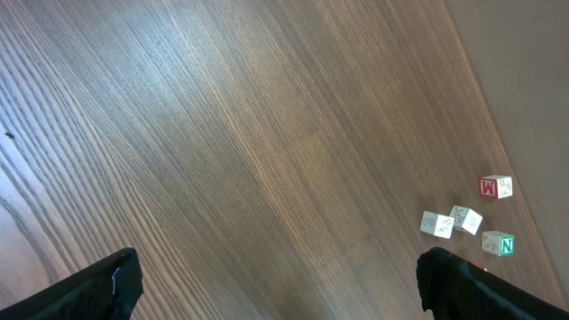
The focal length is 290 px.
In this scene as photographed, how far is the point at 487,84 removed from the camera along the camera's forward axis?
45.7 cm

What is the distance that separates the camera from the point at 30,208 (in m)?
0.29

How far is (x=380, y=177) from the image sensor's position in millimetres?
414

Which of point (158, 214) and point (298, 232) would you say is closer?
point (158, 214)

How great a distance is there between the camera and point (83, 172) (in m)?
0.31

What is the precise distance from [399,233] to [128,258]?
0.41 m

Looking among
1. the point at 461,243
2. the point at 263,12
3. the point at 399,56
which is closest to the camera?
the point at 263,12

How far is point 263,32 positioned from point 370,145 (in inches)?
8.09

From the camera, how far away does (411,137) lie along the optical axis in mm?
429

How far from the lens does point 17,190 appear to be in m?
0.29

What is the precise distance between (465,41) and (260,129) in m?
0.35

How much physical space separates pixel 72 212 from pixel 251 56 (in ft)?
0.86

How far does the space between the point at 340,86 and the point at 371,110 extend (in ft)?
0.18

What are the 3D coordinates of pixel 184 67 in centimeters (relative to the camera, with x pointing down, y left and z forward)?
(-10.7, 11.5, 33.6)

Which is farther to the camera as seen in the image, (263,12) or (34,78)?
(263,12)

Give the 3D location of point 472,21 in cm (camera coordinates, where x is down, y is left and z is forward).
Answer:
(-20.5, -27.7, 42.7)

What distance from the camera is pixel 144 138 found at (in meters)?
0.32

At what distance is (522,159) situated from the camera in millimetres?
471

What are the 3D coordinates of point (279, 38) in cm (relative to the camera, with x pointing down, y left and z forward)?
(-15.4, 0.6, 36.9)

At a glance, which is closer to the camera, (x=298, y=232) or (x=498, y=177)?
(x=298, y=232)

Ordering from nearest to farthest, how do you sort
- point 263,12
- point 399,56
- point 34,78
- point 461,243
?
point 34,78, point 263,12, point 399,56, point 461,243

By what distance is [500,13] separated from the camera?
38.9cm

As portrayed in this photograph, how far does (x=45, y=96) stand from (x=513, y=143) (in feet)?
2.11
